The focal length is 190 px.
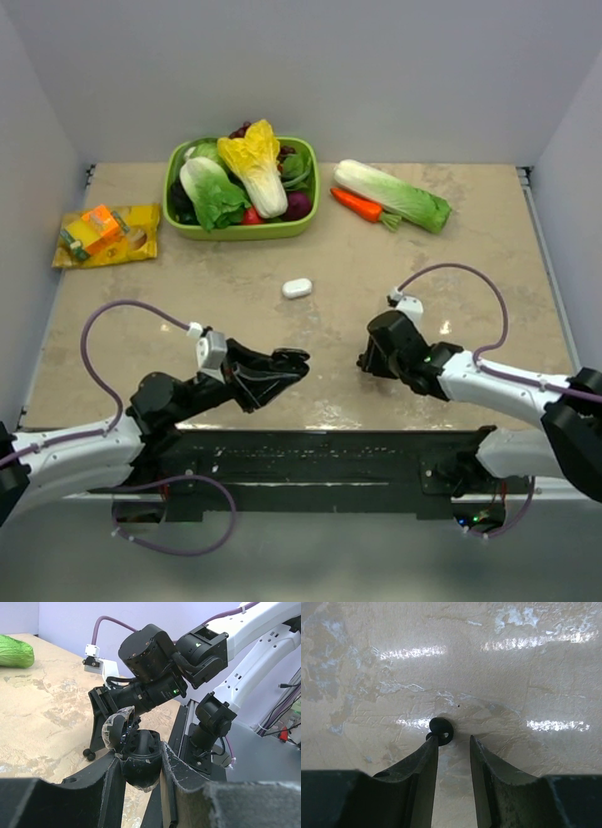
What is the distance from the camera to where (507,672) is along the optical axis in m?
0.139

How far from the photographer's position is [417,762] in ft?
0.295

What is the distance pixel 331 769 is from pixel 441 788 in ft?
0.453

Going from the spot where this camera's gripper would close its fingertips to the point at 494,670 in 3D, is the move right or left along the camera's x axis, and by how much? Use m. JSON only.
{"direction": "right", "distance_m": 0.031}

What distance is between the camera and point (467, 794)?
174 millimetres

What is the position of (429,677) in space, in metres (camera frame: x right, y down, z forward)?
(-0.022, -0.034, 0.157)

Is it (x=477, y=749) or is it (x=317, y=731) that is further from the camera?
(x=317, y=731)

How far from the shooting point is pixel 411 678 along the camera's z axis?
6.35 inches

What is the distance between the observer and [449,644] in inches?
5.74

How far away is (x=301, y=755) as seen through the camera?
0.734 feet

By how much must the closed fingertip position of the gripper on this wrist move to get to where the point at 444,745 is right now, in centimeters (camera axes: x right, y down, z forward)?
(-0.8, 0.6, 1.4)

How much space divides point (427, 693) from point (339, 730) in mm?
114

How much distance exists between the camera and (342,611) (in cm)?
16.4

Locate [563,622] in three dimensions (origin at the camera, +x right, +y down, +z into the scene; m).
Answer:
(0.072, -0.064, 0.122)

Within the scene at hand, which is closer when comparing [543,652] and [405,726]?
[543,652]

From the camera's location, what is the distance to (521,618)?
128 mm

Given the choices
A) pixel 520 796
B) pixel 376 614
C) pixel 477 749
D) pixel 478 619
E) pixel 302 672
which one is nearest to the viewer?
pixel 520 796

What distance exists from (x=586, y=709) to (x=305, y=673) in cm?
26.2

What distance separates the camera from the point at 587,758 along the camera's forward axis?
0.138 m

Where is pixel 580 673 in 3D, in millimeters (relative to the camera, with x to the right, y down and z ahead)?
(87, -30, 127)

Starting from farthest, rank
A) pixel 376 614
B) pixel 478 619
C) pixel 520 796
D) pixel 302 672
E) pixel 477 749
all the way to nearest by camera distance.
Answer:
pixel 302 672 > pixel 376 614 > pixel 478 619 > pixel 477 749 > pixel 520 796

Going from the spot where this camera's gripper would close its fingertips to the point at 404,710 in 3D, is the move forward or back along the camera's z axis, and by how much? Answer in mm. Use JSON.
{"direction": "forward", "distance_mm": 21}

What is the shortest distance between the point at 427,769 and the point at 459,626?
0.108 metres

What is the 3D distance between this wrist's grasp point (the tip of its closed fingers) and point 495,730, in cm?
3.6

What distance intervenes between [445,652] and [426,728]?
0.068 metres

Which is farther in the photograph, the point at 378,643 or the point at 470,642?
the point at 378,643

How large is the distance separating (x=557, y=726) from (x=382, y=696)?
0.152m
